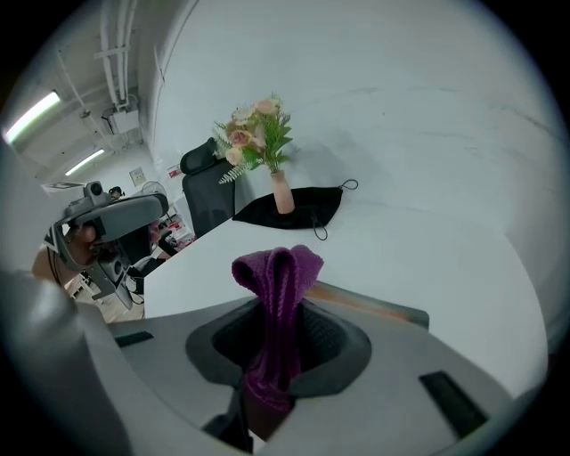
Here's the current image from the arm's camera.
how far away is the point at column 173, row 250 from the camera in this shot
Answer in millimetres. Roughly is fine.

about 770 mm

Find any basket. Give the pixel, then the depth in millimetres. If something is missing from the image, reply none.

none

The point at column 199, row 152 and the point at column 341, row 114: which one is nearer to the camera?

the point at column 341, row 114

